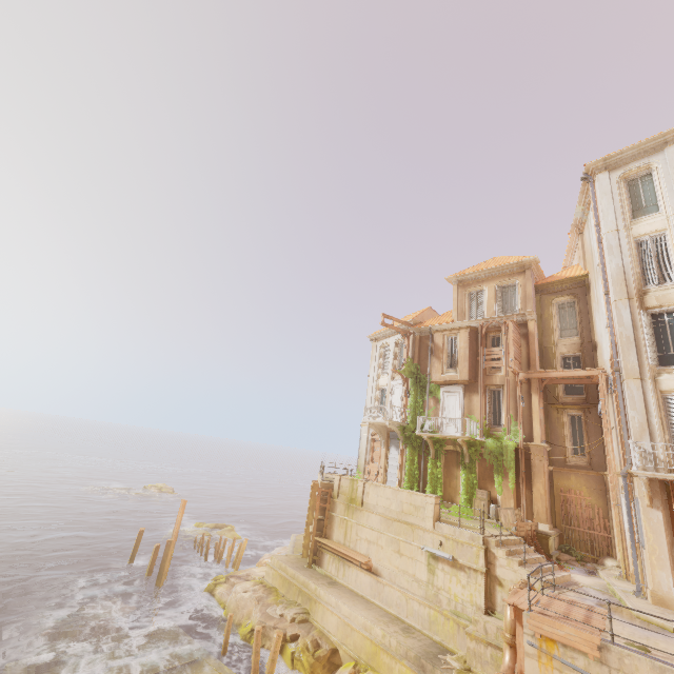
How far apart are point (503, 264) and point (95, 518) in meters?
49.8

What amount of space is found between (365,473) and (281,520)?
1198 inches

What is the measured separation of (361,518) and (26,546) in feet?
97.3

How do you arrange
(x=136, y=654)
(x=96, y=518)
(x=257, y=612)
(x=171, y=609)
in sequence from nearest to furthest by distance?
(x=136, y=654) < (x=257, y=612) < (x=171, y=609) < (x=96, y=518)

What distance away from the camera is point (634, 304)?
51.4 ft

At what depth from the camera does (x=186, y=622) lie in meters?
20.5

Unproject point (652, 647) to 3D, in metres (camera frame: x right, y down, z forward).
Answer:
(8.60, 8.46, 9.19)

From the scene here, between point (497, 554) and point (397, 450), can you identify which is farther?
point (397, 450)

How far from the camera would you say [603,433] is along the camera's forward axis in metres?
17.1

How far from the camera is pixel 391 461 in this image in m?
26.1

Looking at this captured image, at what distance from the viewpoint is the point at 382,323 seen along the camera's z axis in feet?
86.5

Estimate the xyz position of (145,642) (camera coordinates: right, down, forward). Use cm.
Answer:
(-949, 1519, 1673)

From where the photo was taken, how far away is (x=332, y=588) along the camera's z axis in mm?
18766

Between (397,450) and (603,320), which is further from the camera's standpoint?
(397,450)

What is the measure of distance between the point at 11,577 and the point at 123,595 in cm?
786

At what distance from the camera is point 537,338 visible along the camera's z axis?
2212 centimetres

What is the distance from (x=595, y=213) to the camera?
18234 millimetres

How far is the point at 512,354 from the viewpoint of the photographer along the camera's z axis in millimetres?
20812

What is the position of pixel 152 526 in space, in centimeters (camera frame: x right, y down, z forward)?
(-2147, 2196, 3916)

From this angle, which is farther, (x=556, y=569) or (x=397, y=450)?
(x=397, y=450)

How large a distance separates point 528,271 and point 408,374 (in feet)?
36.3

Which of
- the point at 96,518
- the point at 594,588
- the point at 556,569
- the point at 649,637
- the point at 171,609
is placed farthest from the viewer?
the point at 96,518

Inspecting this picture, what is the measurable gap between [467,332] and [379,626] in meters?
17.9
